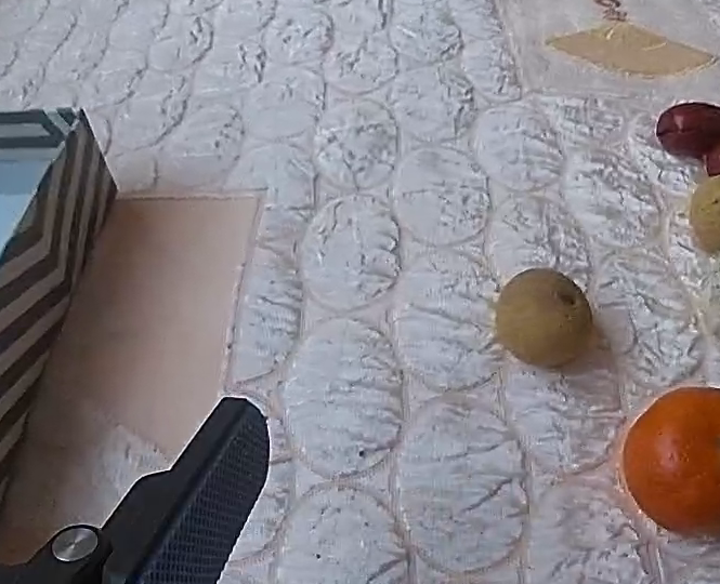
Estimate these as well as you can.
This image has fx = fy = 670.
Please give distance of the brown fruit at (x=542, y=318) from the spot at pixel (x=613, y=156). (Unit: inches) 3.6in
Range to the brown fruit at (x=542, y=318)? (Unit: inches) 6.1in
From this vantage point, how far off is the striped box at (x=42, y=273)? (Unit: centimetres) 17.4cm
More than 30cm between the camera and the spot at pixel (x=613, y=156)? no
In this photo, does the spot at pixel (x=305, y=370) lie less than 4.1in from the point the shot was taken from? no
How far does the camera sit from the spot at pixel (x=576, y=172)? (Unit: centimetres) 20.9cm
